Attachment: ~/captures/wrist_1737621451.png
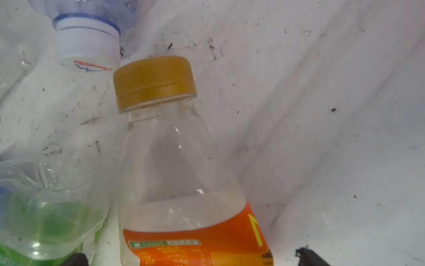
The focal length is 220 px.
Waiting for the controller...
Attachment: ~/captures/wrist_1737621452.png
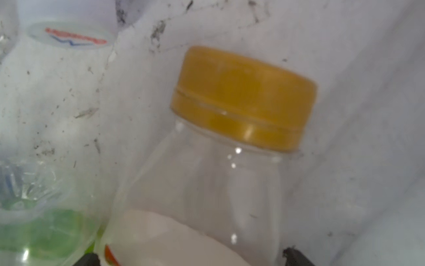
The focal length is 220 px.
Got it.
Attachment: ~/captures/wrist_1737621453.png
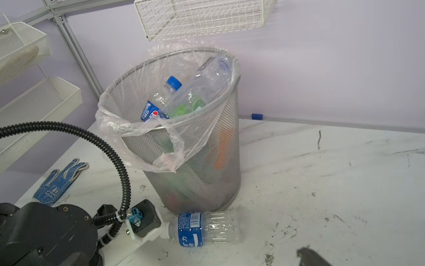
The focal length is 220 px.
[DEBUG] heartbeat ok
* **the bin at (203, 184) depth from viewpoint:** 0.420 m.
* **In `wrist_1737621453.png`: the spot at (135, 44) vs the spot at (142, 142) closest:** The spot at (142, 142).
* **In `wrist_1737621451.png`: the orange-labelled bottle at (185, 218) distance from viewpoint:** 0.102 m.
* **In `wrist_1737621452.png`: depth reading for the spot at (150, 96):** 0.103 m.
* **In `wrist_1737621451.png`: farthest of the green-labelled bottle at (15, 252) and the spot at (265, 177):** The spot at (265, 177).
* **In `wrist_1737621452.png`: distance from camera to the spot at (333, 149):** 0.097 m.
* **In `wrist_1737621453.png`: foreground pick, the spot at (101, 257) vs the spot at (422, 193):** The spot at (101, 257).
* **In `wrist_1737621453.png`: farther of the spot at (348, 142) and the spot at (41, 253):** The spot at (348, 142).
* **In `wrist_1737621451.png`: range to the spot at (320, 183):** 0.136 m.
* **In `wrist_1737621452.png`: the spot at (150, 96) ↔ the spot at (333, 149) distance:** 0.082 m.
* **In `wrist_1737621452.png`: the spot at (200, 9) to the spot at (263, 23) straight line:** 0.027 m.
